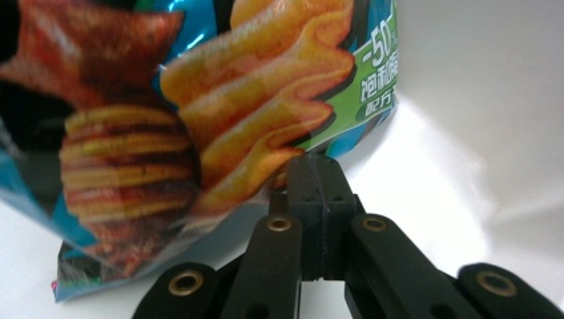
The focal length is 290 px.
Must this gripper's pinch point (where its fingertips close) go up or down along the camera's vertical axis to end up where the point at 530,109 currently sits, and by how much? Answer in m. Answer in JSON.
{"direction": "up", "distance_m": 0.028}

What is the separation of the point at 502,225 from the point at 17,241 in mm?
206

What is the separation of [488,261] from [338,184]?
0.093 m

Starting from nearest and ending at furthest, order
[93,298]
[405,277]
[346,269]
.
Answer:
1. [405,277]
2. [346,269]
3. [93,298]

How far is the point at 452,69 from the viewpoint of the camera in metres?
0.131

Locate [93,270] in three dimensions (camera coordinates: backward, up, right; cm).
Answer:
(-8.7, -3.4, -5.8)

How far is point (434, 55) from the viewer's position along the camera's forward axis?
13.3 cm

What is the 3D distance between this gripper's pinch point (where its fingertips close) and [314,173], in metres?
0.021

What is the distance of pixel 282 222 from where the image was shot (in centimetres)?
7.3

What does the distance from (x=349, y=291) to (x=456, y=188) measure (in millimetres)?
99

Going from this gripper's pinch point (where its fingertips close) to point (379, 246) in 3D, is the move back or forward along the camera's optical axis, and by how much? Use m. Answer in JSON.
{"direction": "back", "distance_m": 0.051}

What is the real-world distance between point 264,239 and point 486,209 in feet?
0.400

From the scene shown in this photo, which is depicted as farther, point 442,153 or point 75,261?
point 442,153

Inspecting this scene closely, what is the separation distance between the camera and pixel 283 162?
9.7 centimetres

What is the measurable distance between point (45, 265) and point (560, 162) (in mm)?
209

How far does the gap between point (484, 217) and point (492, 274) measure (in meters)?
0.094

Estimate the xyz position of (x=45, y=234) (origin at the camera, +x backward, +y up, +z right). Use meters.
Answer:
(-0.120, -0.031, -0.099)

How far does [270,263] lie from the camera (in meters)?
0.059

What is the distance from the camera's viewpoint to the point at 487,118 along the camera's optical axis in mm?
132

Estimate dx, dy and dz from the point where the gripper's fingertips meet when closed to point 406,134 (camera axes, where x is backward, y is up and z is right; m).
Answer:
(-0.040, 0.021, 0.056)

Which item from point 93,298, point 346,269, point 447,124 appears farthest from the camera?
point 447,124

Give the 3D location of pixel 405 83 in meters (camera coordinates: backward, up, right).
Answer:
(-0.153, 0.041, 0.065)

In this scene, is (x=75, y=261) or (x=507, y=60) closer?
(x=75, y=261)

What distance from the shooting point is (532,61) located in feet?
0.355

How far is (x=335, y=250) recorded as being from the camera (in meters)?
0.080

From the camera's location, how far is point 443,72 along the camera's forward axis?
135mm

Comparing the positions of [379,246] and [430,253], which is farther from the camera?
[430,253]
